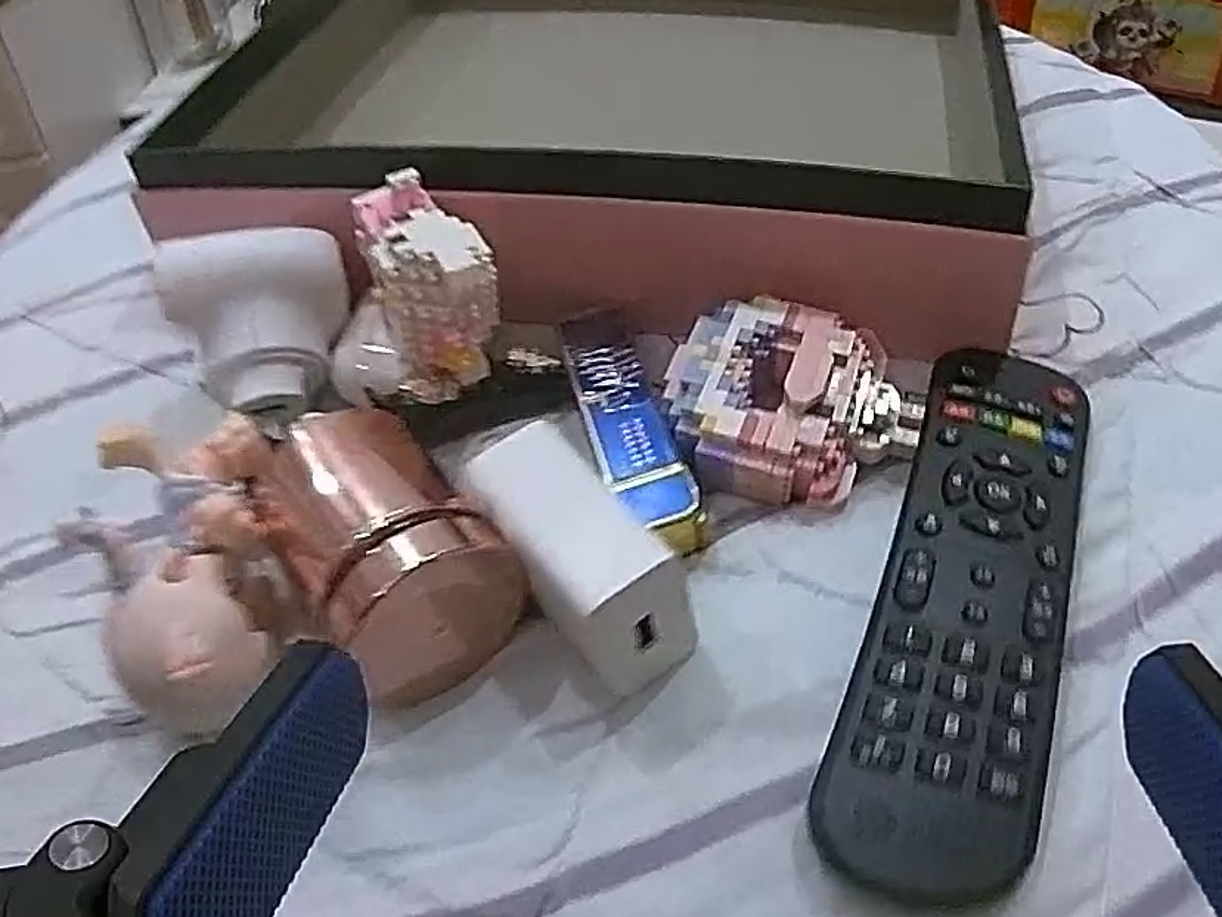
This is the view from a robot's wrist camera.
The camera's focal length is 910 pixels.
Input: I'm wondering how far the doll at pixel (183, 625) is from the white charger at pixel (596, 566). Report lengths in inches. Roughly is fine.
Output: Roughly 3 in in a straight line.
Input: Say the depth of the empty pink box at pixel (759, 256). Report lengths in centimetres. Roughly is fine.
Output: About 24 cm.
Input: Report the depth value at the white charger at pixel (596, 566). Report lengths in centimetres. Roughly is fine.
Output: The white charger at pixel (596, 566) sits about 17 cm away.
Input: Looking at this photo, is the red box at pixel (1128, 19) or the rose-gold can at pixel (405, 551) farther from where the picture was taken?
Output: I think the red box.
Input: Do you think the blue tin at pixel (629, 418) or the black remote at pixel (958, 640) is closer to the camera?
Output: The black remote sits closer.
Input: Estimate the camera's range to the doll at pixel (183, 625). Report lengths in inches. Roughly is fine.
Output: It's 6 in away.
